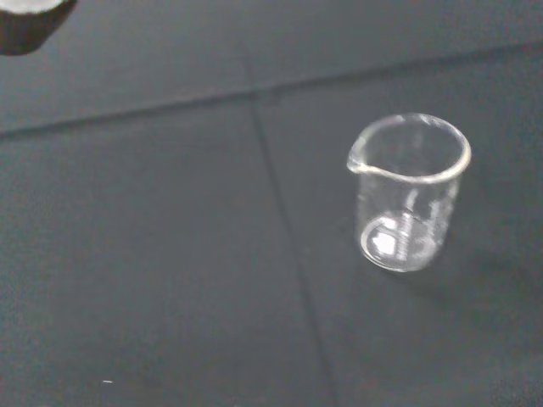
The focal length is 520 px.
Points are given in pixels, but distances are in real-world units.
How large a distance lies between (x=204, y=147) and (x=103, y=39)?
262 millimetres

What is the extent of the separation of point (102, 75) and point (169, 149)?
6.51 inches

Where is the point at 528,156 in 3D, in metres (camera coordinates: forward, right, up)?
(0.458, 0.222, 0.042)

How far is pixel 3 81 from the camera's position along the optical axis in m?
0.601

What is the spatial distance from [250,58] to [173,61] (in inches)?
3.56

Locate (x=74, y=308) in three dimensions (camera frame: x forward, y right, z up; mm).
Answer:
(383, -146, -76)

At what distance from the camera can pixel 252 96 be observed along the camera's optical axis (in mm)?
549

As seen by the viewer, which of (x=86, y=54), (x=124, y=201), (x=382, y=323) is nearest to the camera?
(x=382, y=323)

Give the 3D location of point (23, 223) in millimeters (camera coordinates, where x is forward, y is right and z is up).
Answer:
(446, -214, -16)

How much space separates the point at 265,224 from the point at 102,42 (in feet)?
1.229

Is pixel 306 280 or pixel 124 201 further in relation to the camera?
pixel 124 201

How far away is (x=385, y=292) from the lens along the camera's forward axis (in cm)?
37.2

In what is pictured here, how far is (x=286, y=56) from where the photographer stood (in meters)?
0.598

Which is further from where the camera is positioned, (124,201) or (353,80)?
(353,80)

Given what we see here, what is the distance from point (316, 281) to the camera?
1.254ft

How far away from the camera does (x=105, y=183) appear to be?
0.473 metres

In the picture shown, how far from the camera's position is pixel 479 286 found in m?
0.371

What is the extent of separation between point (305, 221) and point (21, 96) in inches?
14.49

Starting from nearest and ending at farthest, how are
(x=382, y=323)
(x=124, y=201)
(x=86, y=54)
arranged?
(x=382, y=323) → (x=124, y=201) → (x=86, y=54)

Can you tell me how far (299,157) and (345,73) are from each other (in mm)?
145

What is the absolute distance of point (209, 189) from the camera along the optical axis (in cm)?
45.8

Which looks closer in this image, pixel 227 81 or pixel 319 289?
pixel 319 289

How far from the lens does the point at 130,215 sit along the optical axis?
1.455 ft
